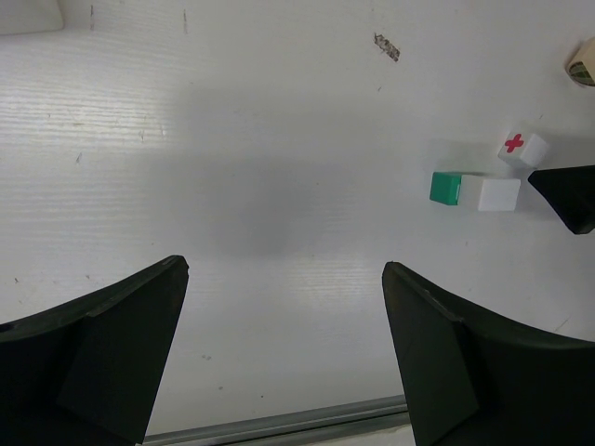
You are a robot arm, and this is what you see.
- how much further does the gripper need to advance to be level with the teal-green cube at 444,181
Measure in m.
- 0.18 metres
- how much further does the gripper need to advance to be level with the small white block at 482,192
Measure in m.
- 0.15 metres
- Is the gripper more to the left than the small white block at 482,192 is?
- yes
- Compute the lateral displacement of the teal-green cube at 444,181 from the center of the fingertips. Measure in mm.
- 151 millimetres to the right
